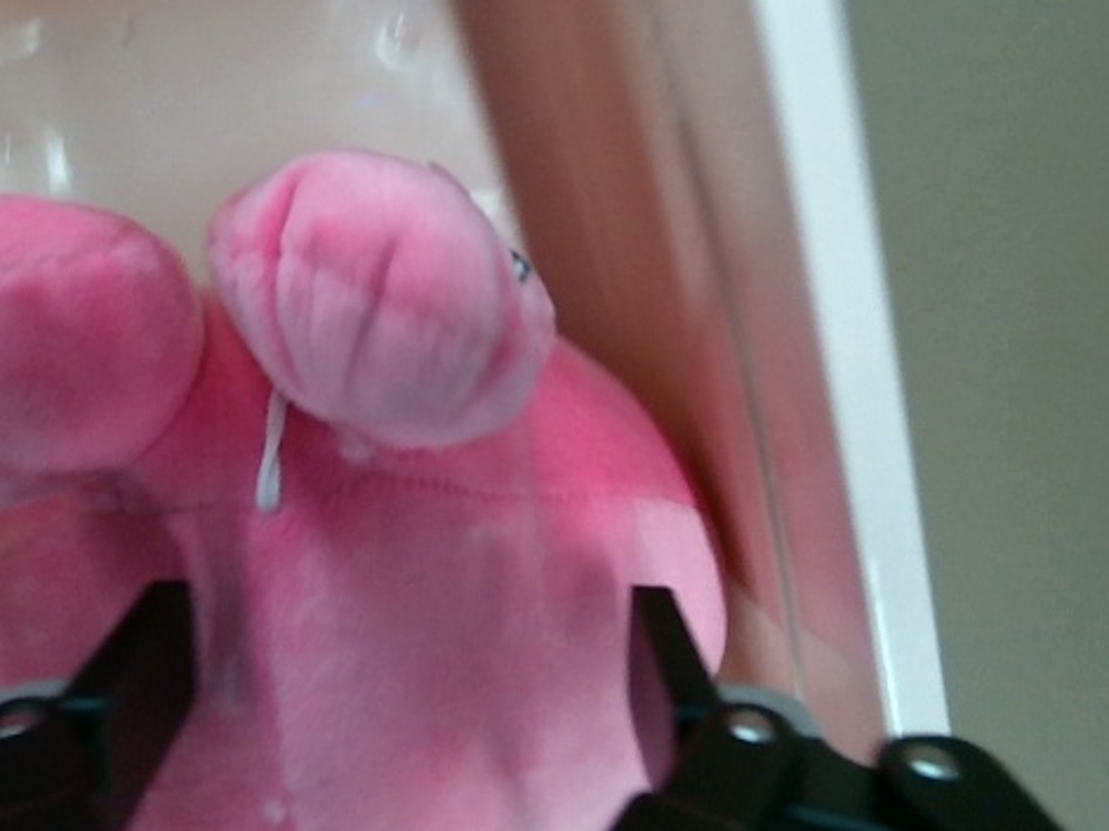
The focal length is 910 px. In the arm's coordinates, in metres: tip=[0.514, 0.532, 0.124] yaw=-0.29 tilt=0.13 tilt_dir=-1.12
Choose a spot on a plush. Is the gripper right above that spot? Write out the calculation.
Plush: pixel (408, 500)
Spot straight below the gripper: (418, 615)
Error right in the picture ≈ -0.002 m
Error up in the picture ≈ 0.019 m
Picture right, in the arm's axes = (cos(yaw), sin(yaw)) = (cos(-0.29), sin(-0.29)) = (0.958, -0.286)
Picture up, in the arm's axes = (-sin(yaw), cos(yaw)) = (0.286, 0.958)
Move = error right · picture right + error up · picture up = -0.002 · (0.958, -0.286) + 0.019 · (0.286, 0.958) = (0.004, 0.019) m
Goal = tip + move = (0.514, 0.532) + (0.004, 0.019) = (0.518, 0.551) m
Length of the move = √(0.004² + 0.019²) = 0.019 m
Lined up (within 0.02 m)? 0.019 < 0.02, so yes
